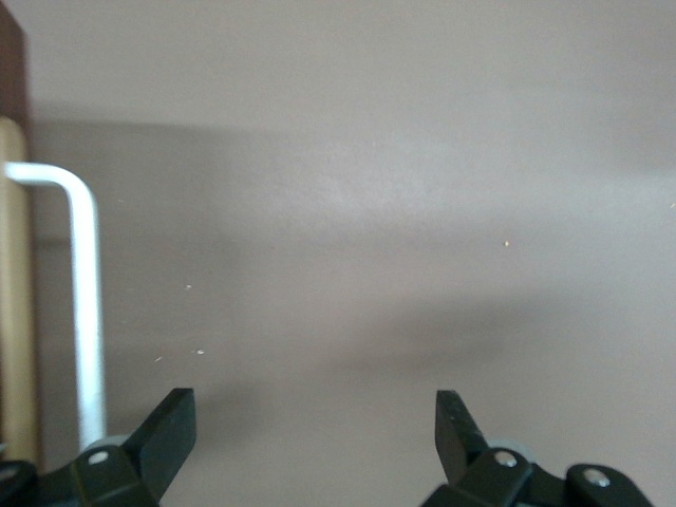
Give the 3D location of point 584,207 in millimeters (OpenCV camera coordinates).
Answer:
(272, -56, 454)

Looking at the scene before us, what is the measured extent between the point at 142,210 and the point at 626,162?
520mm

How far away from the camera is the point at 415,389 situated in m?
0.391

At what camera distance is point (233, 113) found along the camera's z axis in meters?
0.351

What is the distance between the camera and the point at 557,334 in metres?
0.439

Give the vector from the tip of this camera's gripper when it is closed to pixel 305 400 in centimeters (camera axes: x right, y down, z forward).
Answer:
(-2.1, 6.4, 19.7)

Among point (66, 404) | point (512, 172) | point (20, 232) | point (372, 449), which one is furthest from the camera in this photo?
point (512, 172)

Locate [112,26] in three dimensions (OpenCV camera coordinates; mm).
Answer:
(-184, -185, 325)

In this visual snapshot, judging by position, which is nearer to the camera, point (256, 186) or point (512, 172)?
point (256, 186)

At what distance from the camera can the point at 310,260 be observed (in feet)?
1.201

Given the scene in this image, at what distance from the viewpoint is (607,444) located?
0.455 m

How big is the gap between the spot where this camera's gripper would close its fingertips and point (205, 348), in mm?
203

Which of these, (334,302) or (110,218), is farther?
(334,302)

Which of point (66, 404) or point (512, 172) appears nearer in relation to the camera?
point (66, 404)

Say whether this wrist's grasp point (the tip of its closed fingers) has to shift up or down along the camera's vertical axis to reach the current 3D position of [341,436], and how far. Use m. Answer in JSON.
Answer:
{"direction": "down", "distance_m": 0.100}

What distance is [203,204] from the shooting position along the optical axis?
0.342 meters

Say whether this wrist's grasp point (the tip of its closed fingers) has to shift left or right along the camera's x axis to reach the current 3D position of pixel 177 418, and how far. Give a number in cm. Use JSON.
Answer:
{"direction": "left", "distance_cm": 4.4}

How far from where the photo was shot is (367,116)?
0.385 meters

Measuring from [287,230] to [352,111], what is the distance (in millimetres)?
128

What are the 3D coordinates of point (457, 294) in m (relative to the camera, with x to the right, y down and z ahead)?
(0.116, 0.036, 0.407)

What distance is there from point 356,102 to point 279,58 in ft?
0.259

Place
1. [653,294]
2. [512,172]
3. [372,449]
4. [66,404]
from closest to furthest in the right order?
[66,404], [372,449], [512,172], [653,294]

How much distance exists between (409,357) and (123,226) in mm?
275

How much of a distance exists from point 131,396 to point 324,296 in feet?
0.577

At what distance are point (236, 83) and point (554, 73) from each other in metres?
0.343

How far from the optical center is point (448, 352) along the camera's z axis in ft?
1.320

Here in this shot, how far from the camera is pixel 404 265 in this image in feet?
1.283
